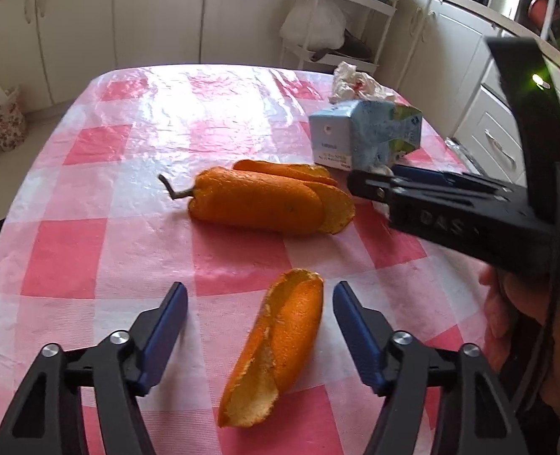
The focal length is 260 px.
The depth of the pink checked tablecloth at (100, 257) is 120 mm.
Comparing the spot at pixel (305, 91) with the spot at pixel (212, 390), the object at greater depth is the spot at pixel (305, 91).
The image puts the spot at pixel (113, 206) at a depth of 143 mm.
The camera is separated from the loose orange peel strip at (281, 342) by 99 mm.
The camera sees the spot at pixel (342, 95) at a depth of 283 mm.
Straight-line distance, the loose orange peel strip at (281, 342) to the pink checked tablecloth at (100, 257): 108 mm.
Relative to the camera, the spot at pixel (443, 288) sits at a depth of 160 mm.
